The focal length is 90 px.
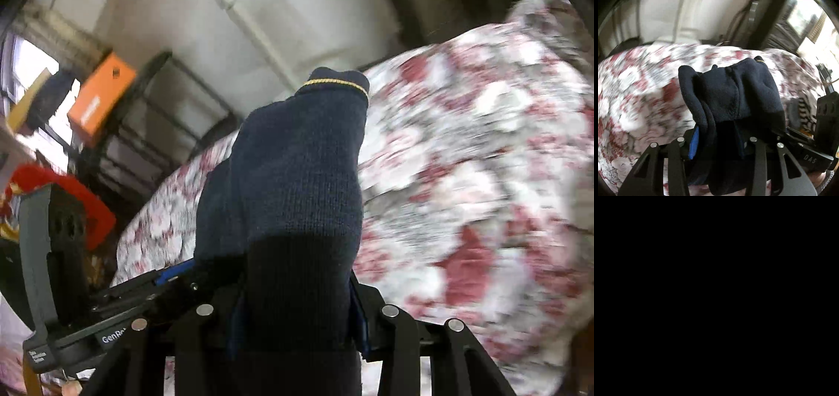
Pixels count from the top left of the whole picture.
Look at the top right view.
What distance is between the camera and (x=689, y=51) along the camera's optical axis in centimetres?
30.9

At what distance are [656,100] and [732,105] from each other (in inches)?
8.92

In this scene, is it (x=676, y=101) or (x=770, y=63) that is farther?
(x=770, y=63)

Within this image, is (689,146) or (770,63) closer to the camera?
(689,146)

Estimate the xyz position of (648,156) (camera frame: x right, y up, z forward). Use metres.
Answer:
(-0.060, -0.050, 0.052)

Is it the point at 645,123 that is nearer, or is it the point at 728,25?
the point at 645,123

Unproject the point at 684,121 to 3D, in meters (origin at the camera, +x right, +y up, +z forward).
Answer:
(-0.088, -0.060, 0.230)

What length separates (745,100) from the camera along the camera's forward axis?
0.342ft

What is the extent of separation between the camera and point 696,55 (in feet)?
1.023

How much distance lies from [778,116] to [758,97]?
37 millimetres

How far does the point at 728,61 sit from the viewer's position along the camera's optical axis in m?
0.350

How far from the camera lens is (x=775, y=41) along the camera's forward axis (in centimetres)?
55.6

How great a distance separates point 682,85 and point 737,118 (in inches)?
2.93

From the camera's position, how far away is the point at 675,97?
248 mm

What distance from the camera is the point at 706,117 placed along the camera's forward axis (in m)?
0.096

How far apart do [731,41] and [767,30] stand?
0.309 metres

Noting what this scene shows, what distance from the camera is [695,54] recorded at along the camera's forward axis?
12.22 inches
